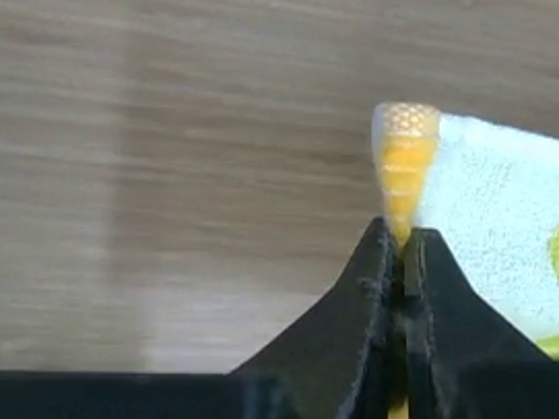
Operator: The spot at [36, 292] is how far from the camera?
A. 40 centimetres
B. 63 centimetres
Robot: A
Operator: What's the as-the-crow-flies distance from the spot at [186, 331] to the spot at [36, 292]?
A. 15 centimetres
B. 7 centimetres
C. 10 centimetres
Robot: B
Operator: Tell me the distance from the camera to the spot at [329, 69].
A. 29 centimetres
B. 41 centimetres
C. 20 centimetres
D. 14 centimetres
Robot: B
Operator: At what distance from the camera does the spot at [108, 162] appear?
A. 90 centimetres
B. 60 centimetres
C. 136 centimetres
D. 40 centimetres
Robot: D
